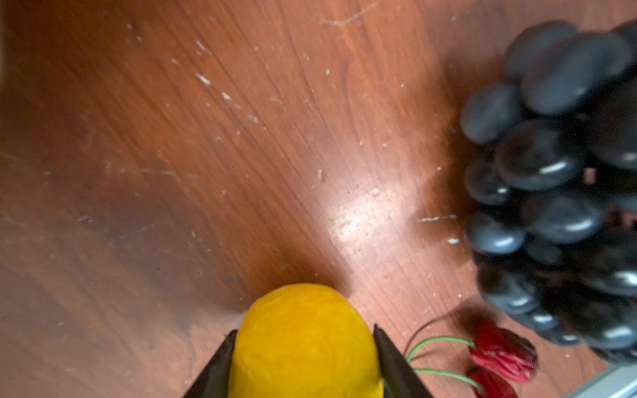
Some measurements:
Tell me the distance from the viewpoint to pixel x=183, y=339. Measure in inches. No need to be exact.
4
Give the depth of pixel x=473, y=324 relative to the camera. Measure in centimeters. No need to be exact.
13
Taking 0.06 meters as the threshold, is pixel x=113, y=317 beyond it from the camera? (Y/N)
Y
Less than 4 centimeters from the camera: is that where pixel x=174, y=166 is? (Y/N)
N
